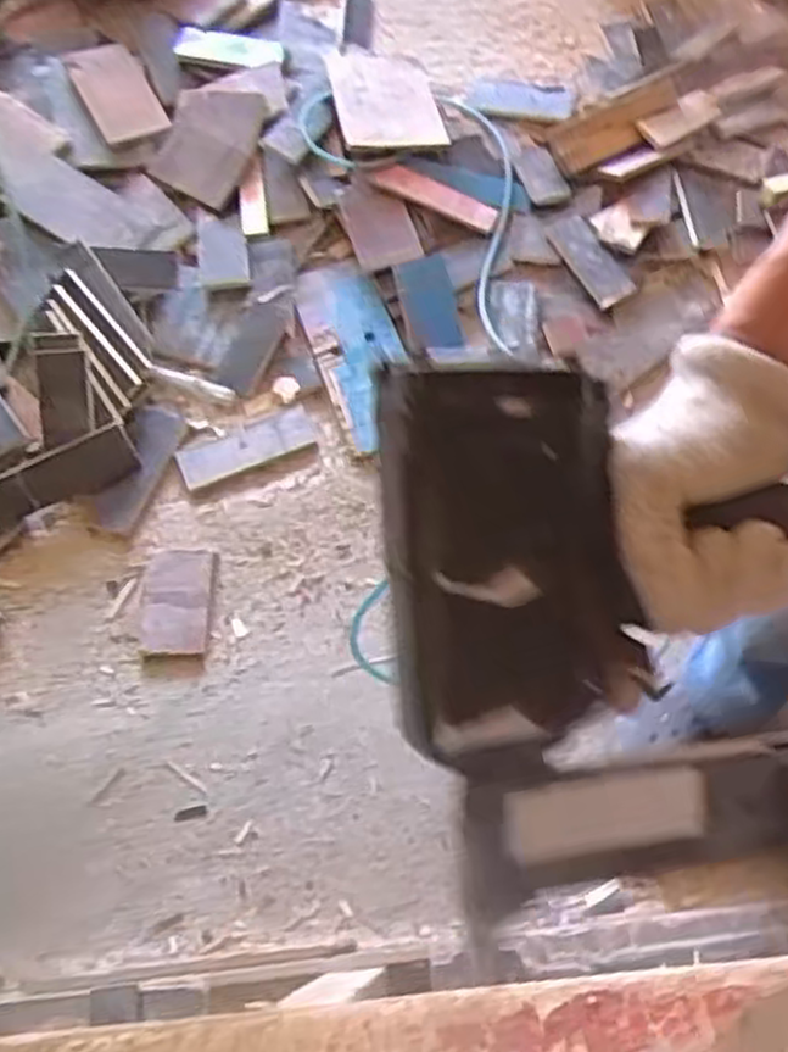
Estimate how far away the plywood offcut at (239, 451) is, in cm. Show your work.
Edges: (180, 475), (313, 419)
Physical span ≈ 19.8 cm
Span in pixels = √((313 - 180)² + (475 - 419)²) = 144 px
Focal length ≈ 960 px
Distance from the camera = focal length · physical span / span in pixels = 960 · 19.8 / 144 = 132.0 cm
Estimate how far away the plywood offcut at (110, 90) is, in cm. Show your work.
Edges: (93, 48), (142, 142)
Physical span ≈ 16.0 cm
Span in pixels = √((142 - 93)² + (142 - 48)²) = 106 px
Distance from the camera = focal length · physical span / span in pixels = 960 · 16.0 / 106 = 144.9 cm
